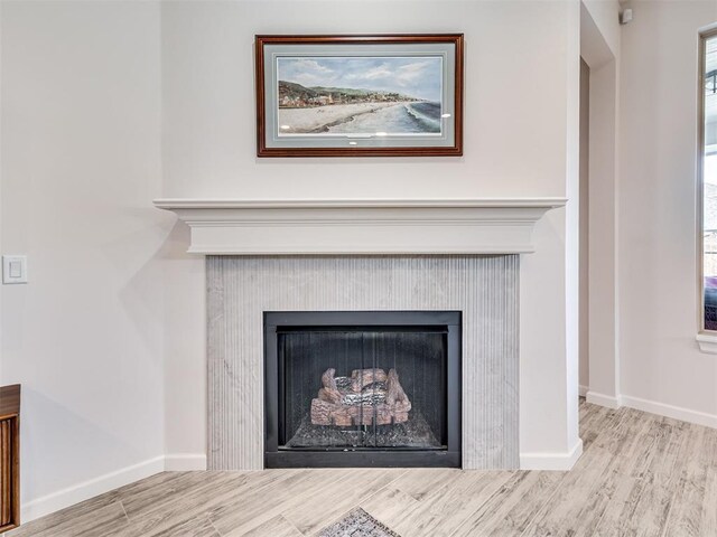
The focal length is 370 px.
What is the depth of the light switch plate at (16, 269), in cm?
153.9
